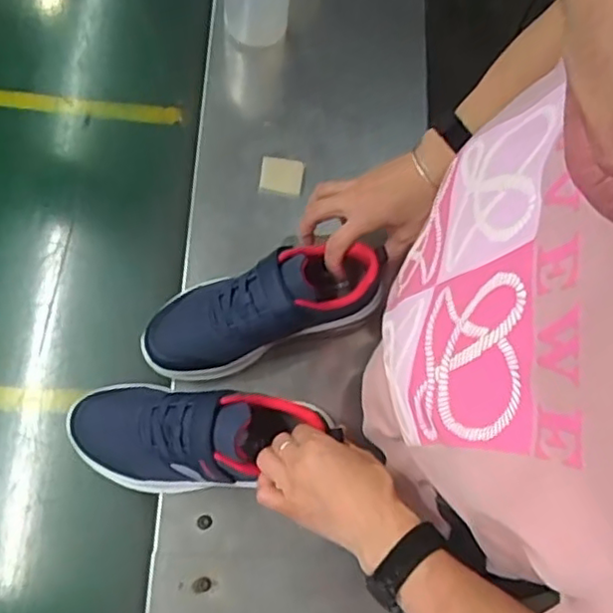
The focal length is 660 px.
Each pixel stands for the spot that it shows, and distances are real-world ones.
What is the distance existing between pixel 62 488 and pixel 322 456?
30.0cm

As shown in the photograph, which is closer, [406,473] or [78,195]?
[406,473]

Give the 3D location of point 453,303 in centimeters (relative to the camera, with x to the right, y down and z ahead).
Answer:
(8.2, -0.2, 36.7)

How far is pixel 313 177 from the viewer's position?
2.518 feet

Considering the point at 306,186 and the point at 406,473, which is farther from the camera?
the point at 306,186

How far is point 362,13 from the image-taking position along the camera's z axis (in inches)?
41.34

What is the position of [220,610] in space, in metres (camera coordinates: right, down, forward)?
(-0.080, 0.281, 0.607)

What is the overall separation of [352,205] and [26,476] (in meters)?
0.422

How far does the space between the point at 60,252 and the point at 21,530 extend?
0.294 metres

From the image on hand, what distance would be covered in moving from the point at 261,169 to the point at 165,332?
238 millimetres

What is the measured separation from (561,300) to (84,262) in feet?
1.963

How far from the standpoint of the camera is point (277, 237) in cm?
73.7

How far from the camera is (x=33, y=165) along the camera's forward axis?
2.599 ft

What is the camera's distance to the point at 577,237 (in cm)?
28.0

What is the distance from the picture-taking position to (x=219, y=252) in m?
0.717

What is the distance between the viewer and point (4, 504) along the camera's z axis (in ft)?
2.132

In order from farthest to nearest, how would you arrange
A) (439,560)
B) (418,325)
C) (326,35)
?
1. (326,35)
2. (439,560)
3. (418,325)

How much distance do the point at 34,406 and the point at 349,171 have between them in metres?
0.437

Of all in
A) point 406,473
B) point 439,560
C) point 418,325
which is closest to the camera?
point 418,325

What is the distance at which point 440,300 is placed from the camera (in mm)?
382

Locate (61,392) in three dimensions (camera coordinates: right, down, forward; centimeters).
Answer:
(-25.4, 8.9, 68.0)

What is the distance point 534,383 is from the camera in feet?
0.938

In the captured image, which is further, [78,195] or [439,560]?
[78,195]
